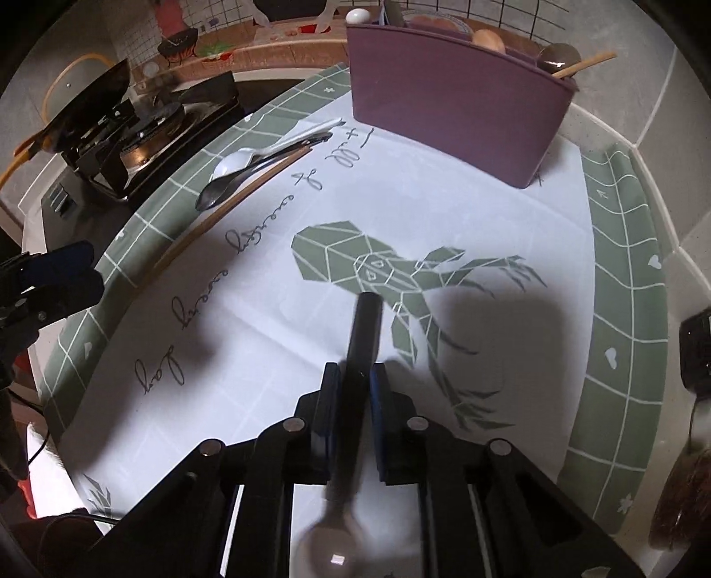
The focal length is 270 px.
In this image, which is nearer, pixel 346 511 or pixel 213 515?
pixel 213 515

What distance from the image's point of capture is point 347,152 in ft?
0.679

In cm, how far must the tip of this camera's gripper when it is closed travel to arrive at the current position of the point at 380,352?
1.8

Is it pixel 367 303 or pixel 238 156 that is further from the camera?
pixel 238 156

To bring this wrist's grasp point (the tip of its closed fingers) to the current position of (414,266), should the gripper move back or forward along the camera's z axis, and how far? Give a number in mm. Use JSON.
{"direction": "forward", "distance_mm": 28}

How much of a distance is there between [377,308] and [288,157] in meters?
0.158

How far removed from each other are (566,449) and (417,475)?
0.113 m

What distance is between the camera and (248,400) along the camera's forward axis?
0.418 feet

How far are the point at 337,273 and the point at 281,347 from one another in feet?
0.173

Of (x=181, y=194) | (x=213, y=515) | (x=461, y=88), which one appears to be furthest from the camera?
(x=181, y=194)

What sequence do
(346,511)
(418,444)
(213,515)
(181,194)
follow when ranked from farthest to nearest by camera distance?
(181,194) > (346,511) > (418,444) > (213,515)

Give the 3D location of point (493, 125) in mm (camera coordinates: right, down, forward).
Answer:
(103, -131, 153)

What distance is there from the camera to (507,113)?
137mm

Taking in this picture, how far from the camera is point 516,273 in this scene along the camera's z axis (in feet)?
0.503

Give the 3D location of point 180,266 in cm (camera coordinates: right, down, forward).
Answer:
(-12.5, -2.6, 16.6)

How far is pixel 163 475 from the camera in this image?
0.349 feet

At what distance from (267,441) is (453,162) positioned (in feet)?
0.762

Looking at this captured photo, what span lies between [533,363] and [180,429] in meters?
0.204

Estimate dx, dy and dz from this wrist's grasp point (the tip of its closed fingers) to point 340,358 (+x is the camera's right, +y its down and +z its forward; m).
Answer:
(-0.008, -0.008, 0.007)

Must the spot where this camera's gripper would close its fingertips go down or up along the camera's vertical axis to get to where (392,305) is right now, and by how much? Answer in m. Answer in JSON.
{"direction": "up", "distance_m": 0.035}

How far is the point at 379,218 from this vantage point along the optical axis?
0.174 metres

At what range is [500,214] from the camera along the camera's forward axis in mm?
174

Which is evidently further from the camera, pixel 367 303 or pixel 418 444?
pixel 367 303

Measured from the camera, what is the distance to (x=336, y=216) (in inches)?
6.93

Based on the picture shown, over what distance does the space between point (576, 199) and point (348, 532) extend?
31.2 cm

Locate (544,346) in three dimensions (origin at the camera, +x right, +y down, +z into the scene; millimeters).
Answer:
(113, 26, 132)

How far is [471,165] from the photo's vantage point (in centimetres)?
19.6
